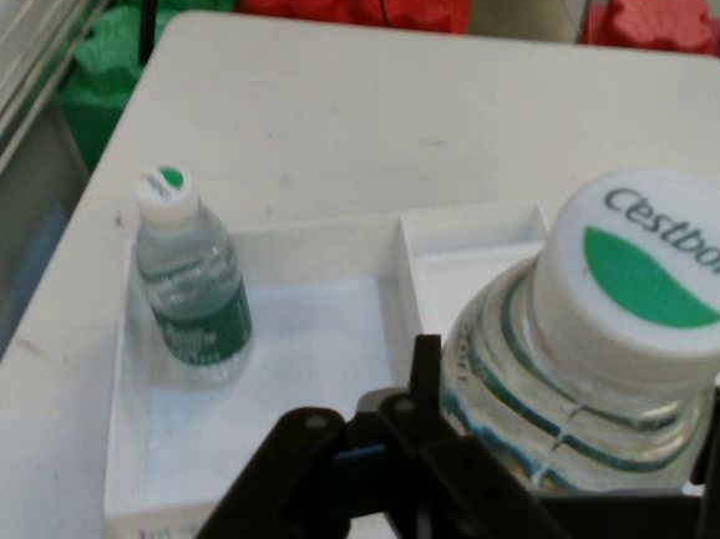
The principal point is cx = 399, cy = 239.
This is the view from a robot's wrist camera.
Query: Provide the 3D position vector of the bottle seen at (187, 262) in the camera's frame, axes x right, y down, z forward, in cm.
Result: (-12.2, 1.3, 43.5)
